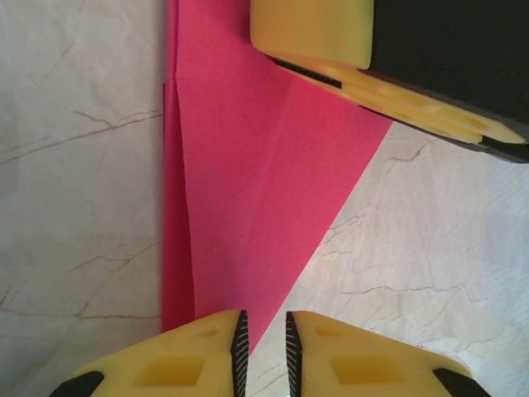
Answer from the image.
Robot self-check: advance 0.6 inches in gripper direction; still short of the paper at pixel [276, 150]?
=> yep
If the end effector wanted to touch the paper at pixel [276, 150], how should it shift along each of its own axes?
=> 0.1 inches right, 1.3 inches up and 1.4 inches forward
